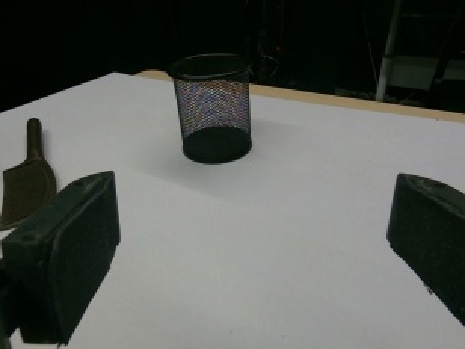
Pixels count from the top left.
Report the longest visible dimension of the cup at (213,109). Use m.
0.126
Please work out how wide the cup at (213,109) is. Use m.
0.077
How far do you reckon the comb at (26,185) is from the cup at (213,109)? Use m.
0.211
